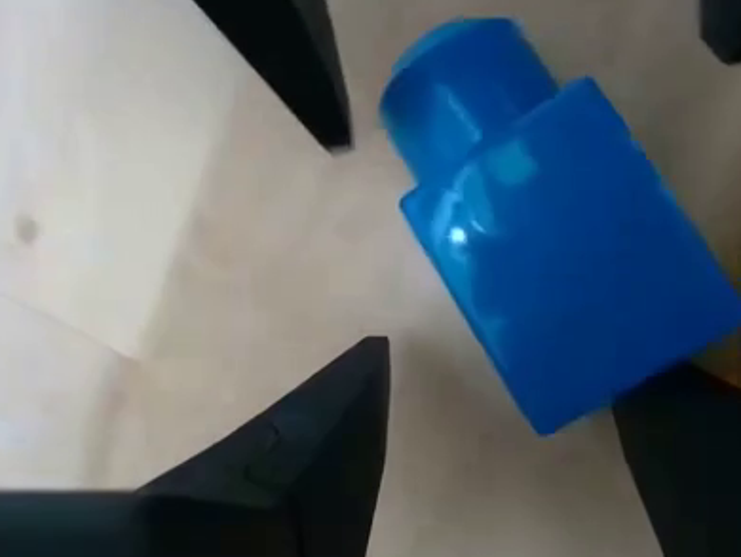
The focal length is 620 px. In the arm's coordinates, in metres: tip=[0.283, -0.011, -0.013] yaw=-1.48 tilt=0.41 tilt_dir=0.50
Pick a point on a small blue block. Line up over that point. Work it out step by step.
Small blue block: pixel (557, 249)
Where the gripper would land: (495, 371)
Gap right in the picture ≈ 0.011 m
Gap up in the picture ≈ 0.020 m
Picture right, in the arm's axes = (cos(yaw), sin(yaw)) = (cos(-1.48), sin(-1.48)) = (0.091, -0.996)
Picture up, in the arm's axes = (-sin(yaw), cos(yaw)) = (0.996, 0.091)
Move = gap right × picture right + gap up × picture up = 0.011 × (0.091, -0.996) + 0.020 × (0.996, 0.091) = (0.021, -0.009) m
Target = tip + move = (0.283, -0.011) + (0.021, -0.009) = (0.304, -0.020) m
Distance to move = √(0.021² + (-0.009)²) = 0.023 m
Lined up to begin with (within 0.02 m)? 0.023 ≥ 0.02, so no
